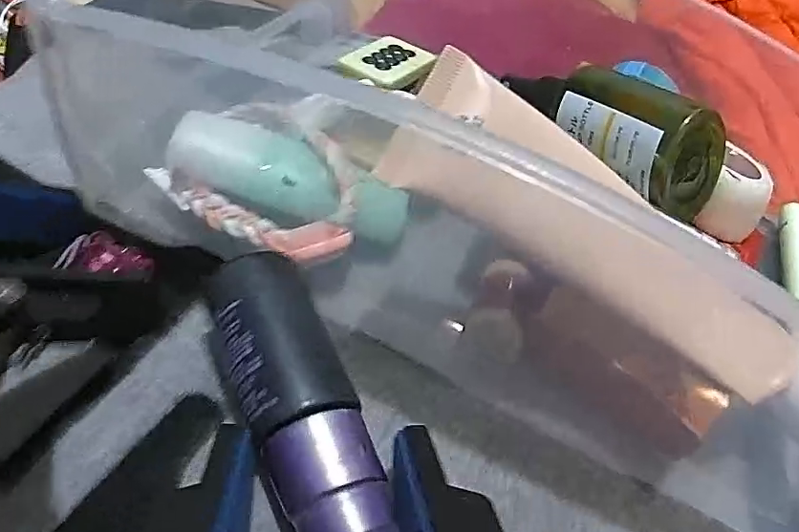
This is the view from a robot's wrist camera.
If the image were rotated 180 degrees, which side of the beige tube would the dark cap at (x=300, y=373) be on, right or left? right
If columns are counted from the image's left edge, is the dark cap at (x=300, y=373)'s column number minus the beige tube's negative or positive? negative
